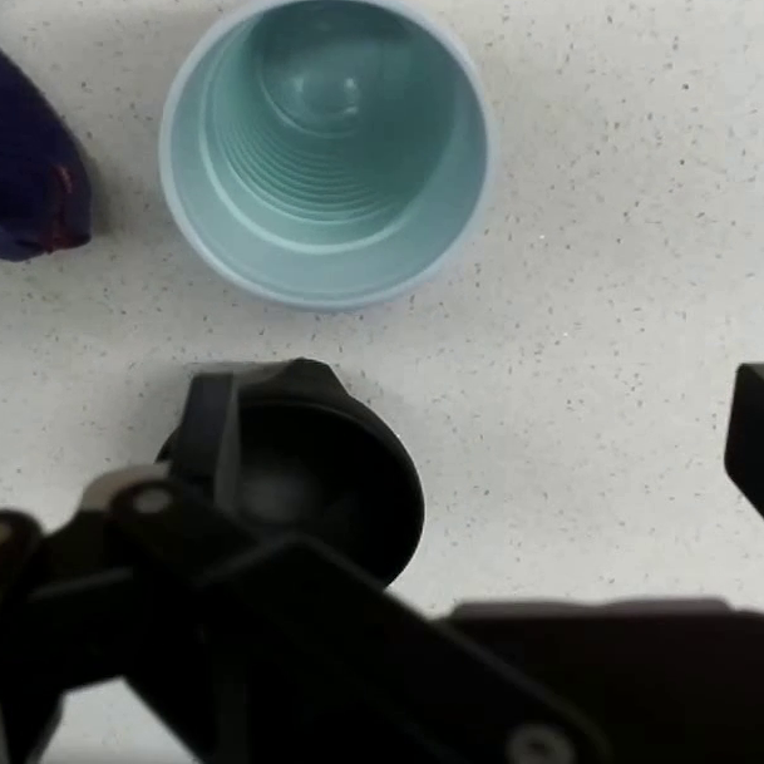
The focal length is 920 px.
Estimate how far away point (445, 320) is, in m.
0.431
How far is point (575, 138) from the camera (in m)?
0.390
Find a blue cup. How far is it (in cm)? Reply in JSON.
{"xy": [329, 119], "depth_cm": 37.0}
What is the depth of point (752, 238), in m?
0.406
